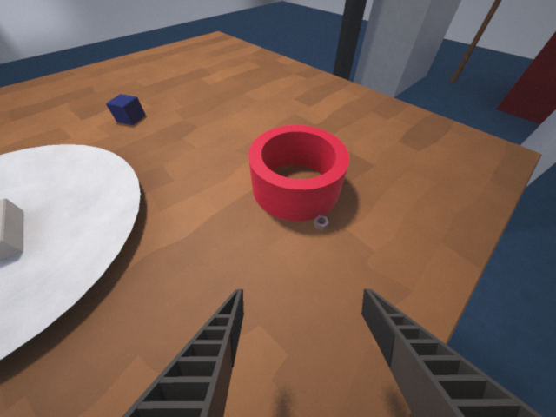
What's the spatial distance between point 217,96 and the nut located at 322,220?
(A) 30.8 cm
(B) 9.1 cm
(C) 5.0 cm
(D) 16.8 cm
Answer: (A) 30.8 cm
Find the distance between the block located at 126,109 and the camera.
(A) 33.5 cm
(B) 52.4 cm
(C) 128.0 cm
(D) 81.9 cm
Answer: (A) 33.5 cm
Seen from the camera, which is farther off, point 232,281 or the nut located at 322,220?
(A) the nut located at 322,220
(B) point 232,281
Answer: (A) the nut located at 322,220
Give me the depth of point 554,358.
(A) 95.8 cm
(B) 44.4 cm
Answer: (A) 95.8 cm
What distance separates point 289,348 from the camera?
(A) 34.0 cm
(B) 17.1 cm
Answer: (B) 17.1 cm
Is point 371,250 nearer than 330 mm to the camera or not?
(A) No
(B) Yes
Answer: (B) Yes
